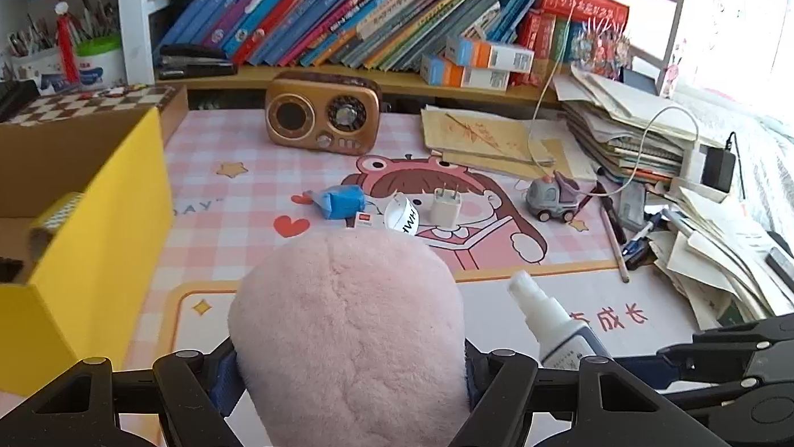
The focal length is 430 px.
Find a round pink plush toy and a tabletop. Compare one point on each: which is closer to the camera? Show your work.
Round pink plush toy: pixel (346, 339), depth ≈ 10.5 cm
Tabletop: pixel (231, 201), depth ≈ 42.1 cm
Comparison: 10.5 < 42.1
Closer: round pink plush toy
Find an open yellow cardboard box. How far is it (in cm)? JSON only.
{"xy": [60, 282], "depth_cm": 18.3}
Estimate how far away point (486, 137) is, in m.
0.570
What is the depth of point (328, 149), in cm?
50.7
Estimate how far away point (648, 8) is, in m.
0.617
